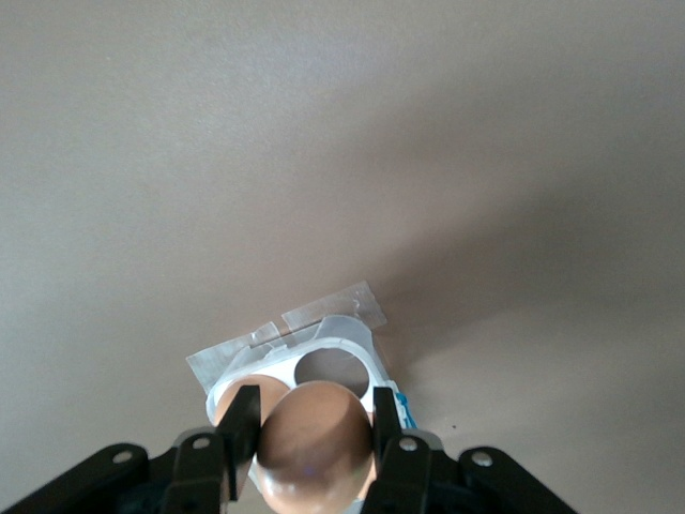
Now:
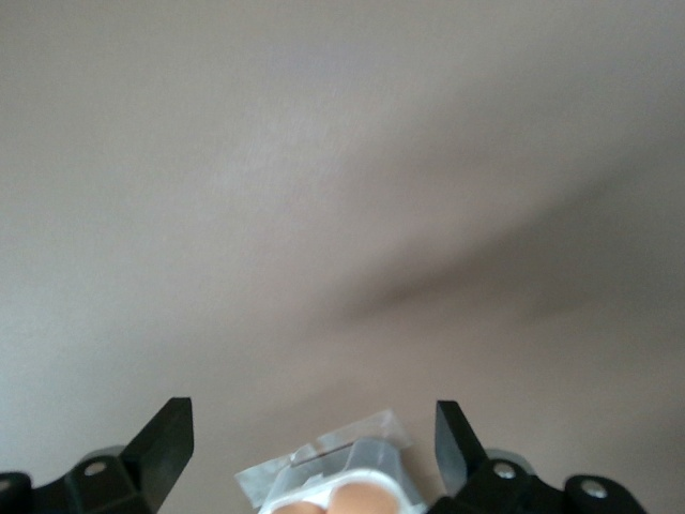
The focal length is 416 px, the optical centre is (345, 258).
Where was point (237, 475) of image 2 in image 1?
[188, 359]
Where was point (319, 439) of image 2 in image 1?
[283, 316]
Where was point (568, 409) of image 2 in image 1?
[554, 284]
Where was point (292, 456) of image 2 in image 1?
[252, 336]
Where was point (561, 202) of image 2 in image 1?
[576, 39]
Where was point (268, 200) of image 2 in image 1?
[241, 16]
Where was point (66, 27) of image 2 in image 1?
out of view
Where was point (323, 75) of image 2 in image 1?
out of view
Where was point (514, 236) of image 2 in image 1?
[520, 77]
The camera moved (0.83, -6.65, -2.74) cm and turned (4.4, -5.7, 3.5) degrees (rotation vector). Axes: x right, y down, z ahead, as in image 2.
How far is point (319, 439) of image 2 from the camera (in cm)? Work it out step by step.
Same point in image 1: (283, 316)
Lens distortion: small
Without the rotation = (283, 316) rotated by (-4.4, 5.7, -3.5) degrees = (329, 351)
Disparity in y = 351 − 439 = -88 px
Pixels from centre = 351 − 258 = 93 px
Depth = (focal length × move down − pixels from centre × move ahead) ÷ disparity = (416 × (-6.65) − 93 × (-2.74)) ÷ (-88) = (-2766.4 − (-254.82)) ÷ (-88) = -2511.58 ÷ (-88) = 28.5 cm
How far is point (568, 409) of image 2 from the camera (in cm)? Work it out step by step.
Same point in image 1: (554, 284)
Lens distortion: small
Without the rotation = (554, 284) rotated by (-4.4, 5.7, -3.5) degrees = (613, 304)
Disparity in y = 304 − 409 = -105 px
Pixels from centre = 304 − 258 = 46 px
Depth = (focal length × move down − pixels from centre × move ahead) ÷ disparity = (416 × (-6.65) − 46 × (-2.74)) ÷ (-105) = (-2766.4 − (-126.04)) ÷ (-105) = -2640.36 ÷ (-105) = 25.1 cm
